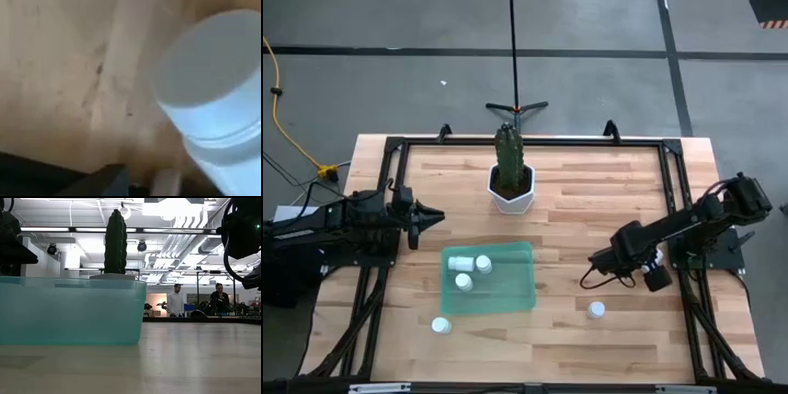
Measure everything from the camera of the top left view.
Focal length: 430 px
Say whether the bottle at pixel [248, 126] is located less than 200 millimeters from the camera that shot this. Yes
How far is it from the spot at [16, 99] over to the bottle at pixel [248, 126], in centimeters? 10.7 centimeters
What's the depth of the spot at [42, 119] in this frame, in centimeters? 18.6 centimeters
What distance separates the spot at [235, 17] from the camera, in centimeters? 11.7 centimeters
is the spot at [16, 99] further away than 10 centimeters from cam Yes
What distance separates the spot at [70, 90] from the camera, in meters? 0.171 meters
